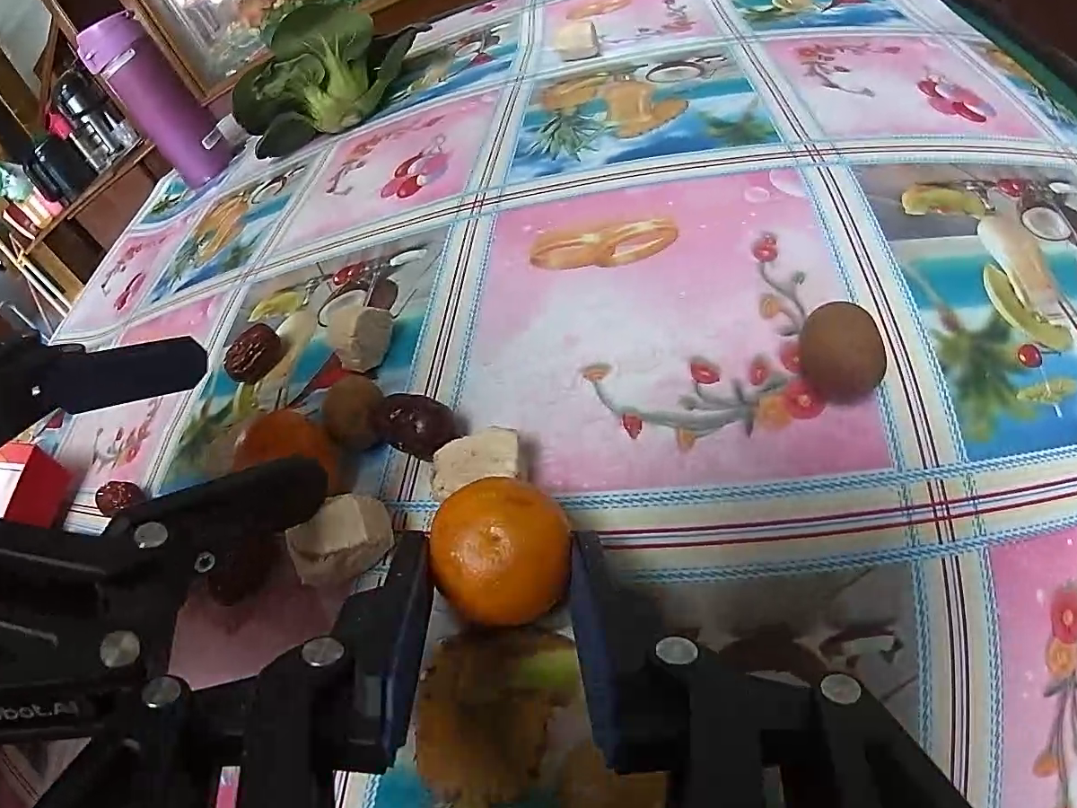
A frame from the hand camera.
Prompt: Dragging a cursor across the photo from the left edge to the right edge, which would it pass first, the orange at <497, 535> or the purple bottle at <113, 49>?
Response: The purple bottle.

Prompt: If the photo were read like a map with north at the top, which of the purple bottle at <113, 49> or the orange at <497, 535> would be further north?
Response: The purple bottle.

Prompt: From the middle of the image, which direction, right or left, should a sideways sweep go so that it meets the purple bottle at <113, 49> on its way to the border?
Response: Left.

